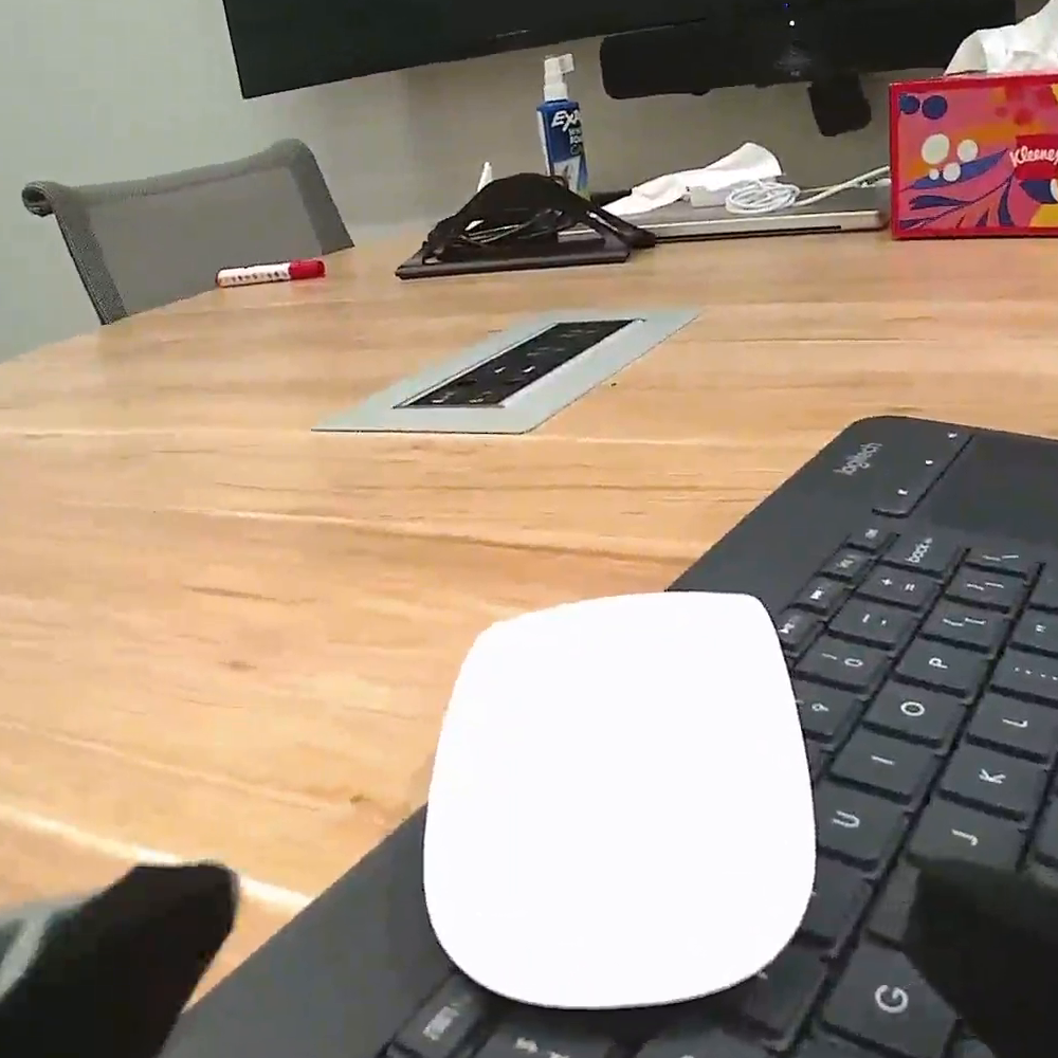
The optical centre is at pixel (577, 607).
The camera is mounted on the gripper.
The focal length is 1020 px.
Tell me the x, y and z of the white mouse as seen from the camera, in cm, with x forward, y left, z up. [16.7, -0.6, -3.1]
